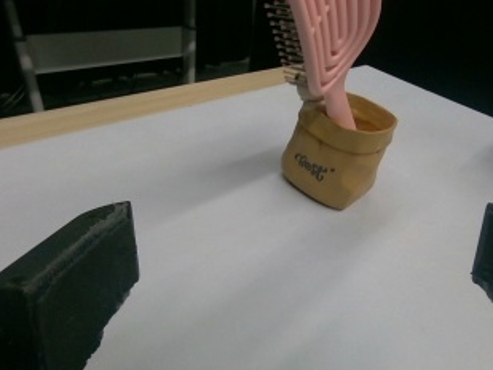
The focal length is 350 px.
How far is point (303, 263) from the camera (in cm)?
24.8
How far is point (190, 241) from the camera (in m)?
0.247
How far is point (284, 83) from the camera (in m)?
0.526
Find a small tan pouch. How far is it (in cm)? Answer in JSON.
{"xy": [332, 155], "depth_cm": 27.0}
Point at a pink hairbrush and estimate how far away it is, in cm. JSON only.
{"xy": [323, 27], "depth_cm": 19.5}
